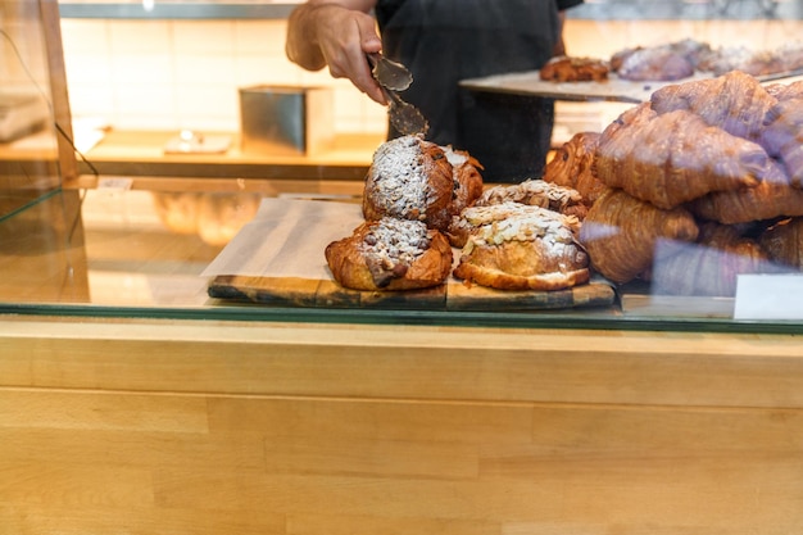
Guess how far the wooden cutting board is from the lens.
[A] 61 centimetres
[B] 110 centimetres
[B] 110 centimetres
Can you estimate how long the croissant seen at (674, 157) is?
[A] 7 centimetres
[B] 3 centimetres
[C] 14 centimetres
[C] 14 centimetres
